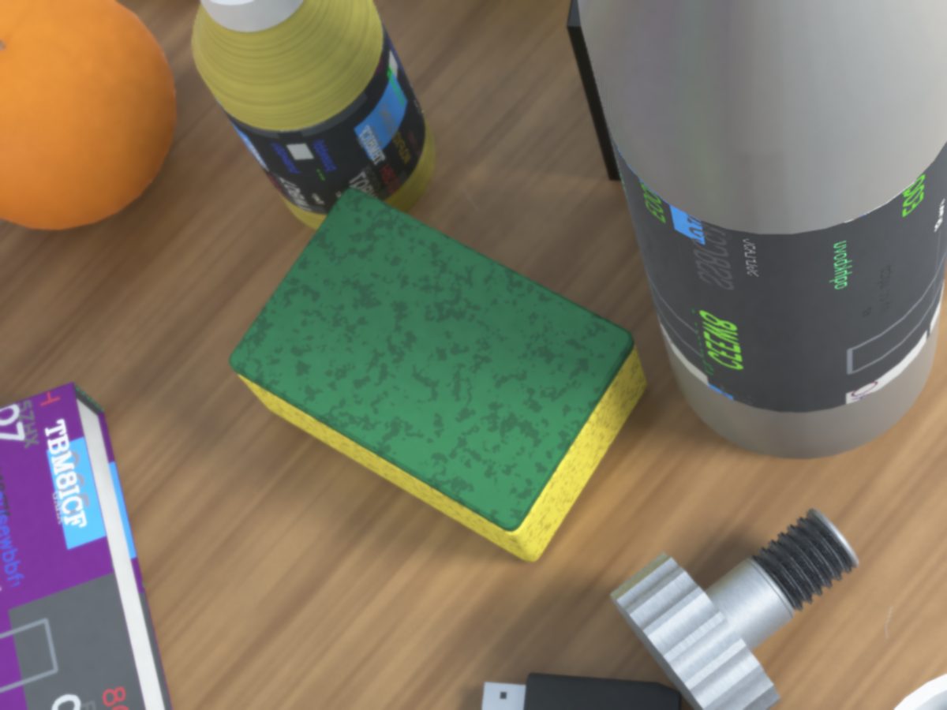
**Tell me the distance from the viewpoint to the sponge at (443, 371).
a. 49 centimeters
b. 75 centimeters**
a

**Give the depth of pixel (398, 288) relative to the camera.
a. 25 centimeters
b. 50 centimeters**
b

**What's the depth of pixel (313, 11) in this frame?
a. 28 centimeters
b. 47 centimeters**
b

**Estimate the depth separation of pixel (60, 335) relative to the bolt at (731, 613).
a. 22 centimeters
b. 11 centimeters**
b

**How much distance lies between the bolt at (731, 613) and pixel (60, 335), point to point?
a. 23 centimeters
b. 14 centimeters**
a

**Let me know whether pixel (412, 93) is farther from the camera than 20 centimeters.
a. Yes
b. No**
a

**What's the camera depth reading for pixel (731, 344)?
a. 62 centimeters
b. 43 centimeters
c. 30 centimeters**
b

